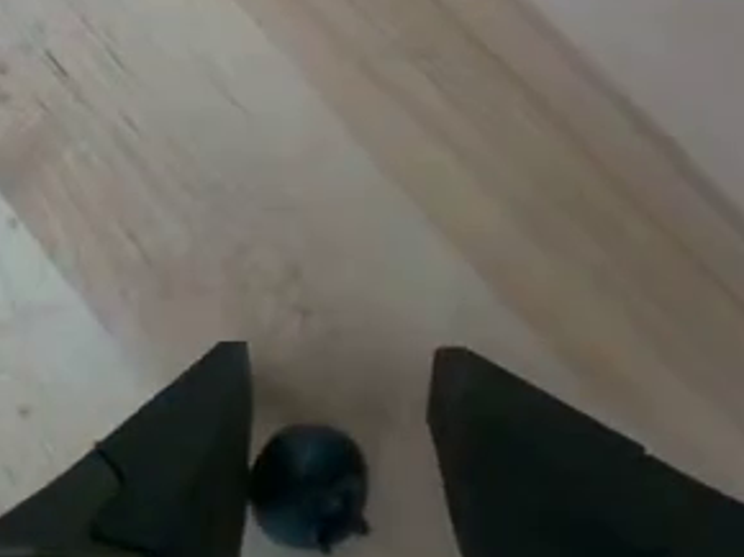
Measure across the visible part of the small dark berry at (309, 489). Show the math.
True size ≈ 1.4 cm
Opposite edges: (309, 424), (309, 550)
Apparent size = 550 - 424 = 126 px
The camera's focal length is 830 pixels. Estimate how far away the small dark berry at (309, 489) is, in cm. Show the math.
Depth = focal length × true size / apparent size = 830 × 1.4 / 126 = 9.2 cm
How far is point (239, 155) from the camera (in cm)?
10.8
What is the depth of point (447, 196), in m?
0.107
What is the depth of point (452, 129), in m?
0.108
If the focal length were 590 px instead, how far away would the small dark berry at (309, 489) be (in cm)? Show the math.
Depth = focal length × true size / apparent size = 590 × 1.4 / 126 = 6.6 cm
